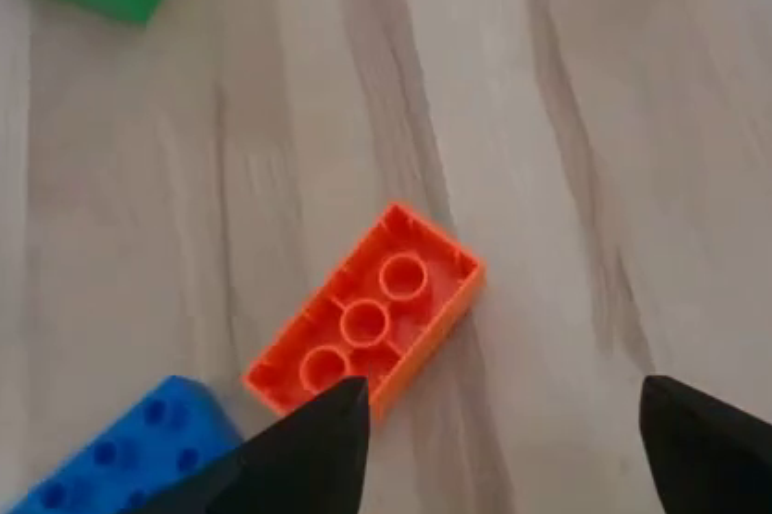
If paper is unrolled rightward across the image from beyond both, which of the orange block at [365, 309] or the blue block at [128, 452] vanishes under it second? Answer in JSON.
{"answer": "the orange block"}
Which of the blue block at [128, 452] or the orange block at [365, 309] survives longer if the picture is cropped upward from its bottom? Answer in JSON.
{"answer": "the orange block"}
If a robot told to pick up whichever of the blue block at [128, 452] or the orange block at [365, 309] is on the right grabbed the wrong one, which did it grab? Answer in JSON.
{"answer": "the blue block"}
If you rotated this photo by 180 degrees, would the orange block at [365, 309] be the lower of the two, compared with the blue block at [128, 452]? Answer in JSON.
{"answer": "yes"}
